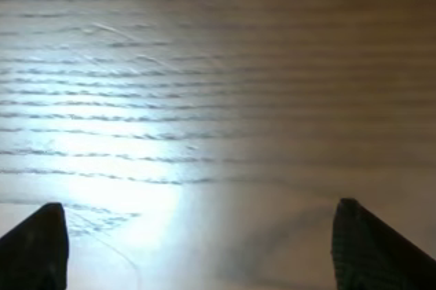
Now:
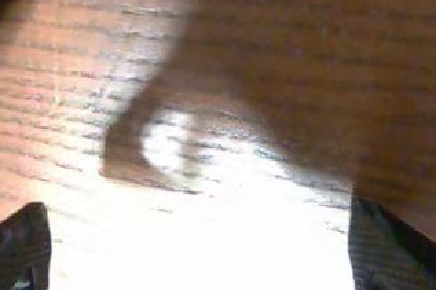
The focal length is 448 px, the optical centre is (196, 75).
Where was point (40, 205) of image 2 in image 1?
on the gripper
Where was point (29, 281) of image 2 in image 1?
on the gripper
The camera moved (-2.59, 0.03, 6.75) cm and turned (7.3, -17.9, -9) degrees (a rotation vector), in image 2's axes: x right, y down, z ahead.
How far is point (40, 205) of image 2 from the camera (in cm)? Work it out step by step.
Same point in image 1: it moves with the camera, so can't triangulate
Estimated depth ~ 9.1 cm
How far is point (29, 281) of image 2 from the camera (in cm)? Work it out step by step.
Same point in image 1: it moves with the camera, so can't triangulate
Estimated depth ~ 8.3 cm
